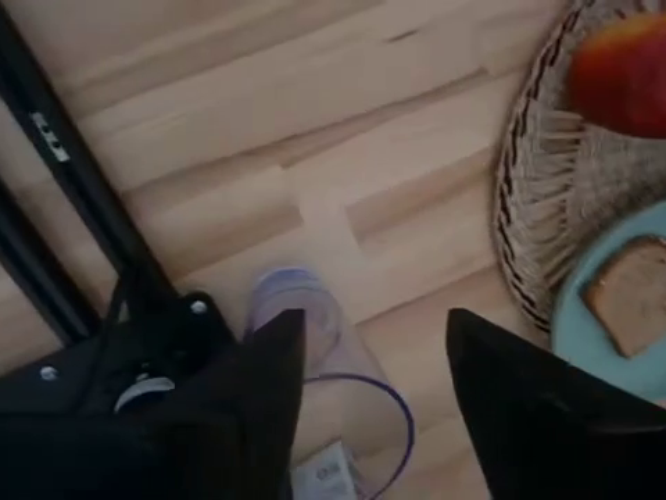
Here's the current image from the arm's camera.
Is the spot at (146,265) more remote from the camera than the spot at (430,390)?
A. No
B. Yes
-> A
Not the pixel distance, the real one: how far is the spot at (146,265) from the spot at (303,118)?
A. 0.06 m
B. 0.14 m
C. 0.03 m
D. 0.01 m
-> B
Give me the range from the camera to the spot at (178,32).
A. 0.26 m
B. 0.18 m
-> A
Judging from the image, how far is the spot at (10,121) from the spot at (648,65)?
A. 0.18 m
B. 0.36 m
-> B
